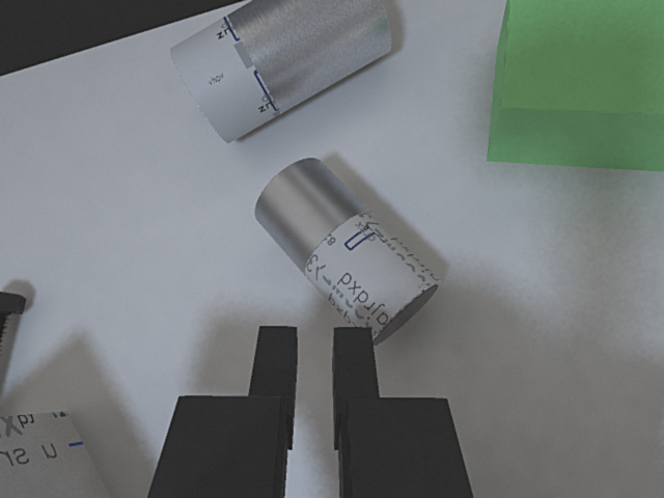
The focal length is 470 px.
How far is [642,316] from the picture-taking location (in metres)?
0.12

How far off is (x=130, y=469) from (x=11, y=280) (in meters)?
0.08

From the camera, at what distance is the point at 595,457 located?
11.9 centimetres

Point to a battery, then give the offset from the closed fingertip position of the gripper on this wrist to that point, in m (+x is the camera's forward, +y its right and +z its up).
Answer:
(344, 248), offset (0.015, 0.007, 0.021)

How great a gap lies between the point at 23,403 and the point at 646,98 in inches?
7.83

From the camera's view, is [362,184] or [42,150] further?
[42,150]

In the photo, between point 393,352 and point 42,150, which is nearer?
point 393,352

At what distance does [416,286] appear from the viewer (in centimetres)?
11.4

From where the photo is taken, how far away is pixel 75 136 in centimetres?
17.9

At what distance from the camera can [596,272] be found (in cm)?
13.0

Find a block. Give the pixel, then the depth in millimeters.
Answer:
(580,84), 114 millimeters

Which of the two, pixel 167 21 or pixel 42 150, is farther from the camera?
pixel 167 21

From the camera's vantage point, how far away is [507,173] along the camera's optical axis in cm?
14.2

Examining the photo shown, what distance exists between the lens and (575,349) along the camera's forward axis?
0.13m

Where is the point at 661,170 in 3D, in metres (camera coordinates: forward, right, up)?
(0.133, 0.093, 0.022)

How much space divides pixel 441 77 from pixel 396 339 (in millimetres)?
87

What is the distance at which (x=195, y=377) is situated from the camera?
0.14 m

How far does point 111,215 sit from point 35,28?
0.54m

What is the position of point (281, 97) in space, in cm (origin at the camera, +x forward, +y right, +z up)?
(14.4, -1.5, 4.6)
